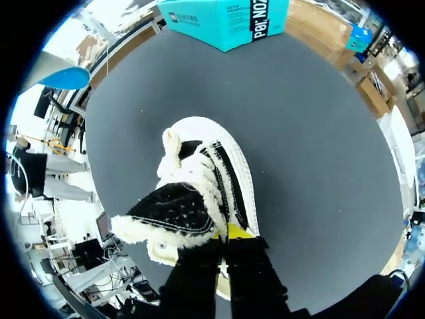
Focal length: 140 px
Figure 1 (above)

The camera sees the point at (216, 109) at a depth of 22.4 centimeters.
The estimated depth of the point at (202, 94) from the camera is 23.1 centimeters.
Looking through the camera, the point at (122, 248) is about 78.1 centimeters away.
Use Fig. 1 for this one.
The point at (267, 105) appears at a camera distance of 21.3 centimeters.
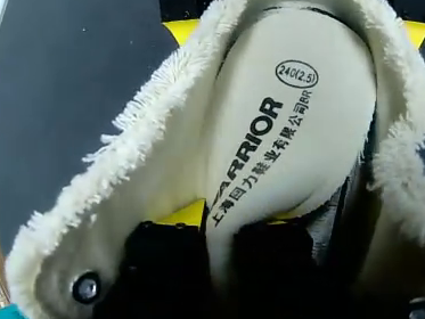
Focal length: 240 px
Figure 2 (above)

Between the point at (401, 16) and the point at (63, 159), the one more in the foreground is the point at (401, 16).
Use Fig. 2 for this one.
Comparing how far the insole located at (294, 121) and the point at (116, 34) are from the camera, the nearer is the insole located at (294, 121).
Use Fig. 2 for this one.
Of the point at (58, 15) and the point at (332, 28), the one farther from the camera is the point at (58, 15).
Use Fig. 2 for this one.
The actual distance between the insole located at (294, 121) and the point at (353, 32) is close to 4.7 centimeters.
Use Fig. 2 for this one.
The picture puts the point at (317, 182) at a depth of 7.8 centimeters.
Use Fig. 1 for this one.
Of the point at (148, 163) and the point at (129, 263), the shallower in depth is the point at (148, 163).
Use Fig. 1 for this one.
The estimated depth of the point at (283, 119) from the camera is 20.7 centimeters.
